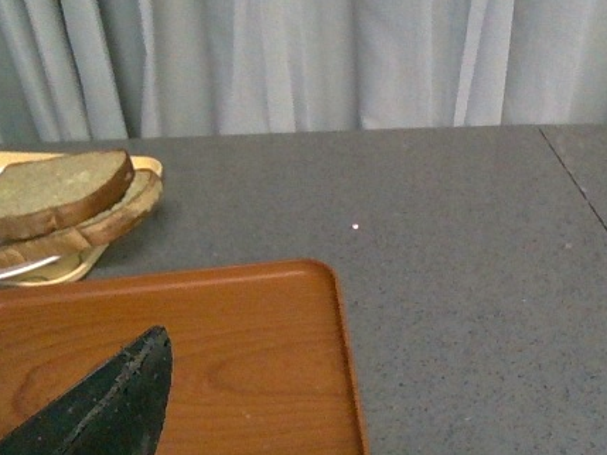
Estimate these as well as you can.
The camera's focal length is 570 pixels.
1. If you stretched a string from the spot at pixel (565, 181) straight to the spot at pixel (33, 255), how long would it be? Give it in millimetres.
521
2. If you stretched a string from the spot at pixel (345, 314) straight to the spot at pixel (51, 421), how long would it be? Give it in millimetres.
377
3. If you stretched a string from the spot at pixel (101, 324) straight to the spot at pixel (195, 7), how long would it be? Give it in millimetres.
383
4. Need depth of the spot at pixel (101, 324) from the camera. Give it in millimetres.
457
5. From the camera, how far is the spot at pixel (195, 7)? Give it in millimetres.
653
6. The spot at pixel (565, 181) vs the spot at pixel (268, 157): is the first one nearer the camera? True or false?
true
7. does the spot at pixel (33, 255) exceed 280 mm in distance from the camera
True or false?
true
